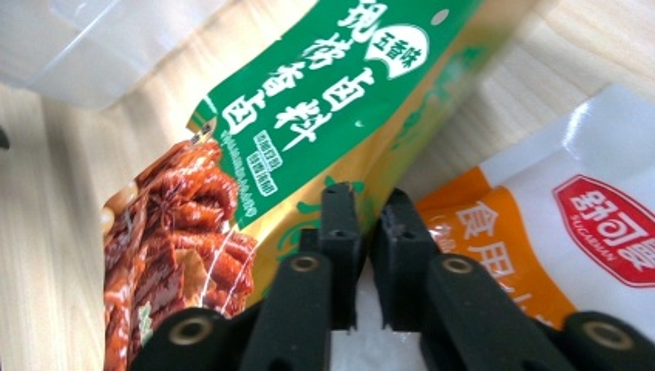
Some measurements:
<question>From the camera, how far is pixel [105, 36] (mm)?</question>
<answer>199mm</answer>
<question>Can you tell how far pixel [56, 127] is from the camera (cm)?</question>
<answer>26.7cm</answer>
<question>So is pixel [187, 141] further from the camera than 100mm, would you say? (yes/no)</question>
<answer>yes</answer>
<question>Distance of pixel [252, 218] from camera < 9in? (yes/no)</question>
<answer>yes</answer>
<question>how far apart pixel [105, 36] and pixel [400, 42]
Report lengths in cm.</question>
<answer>17.7cm</answer>
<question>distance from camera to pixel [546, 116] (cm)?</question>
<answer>13.7cm</answer>
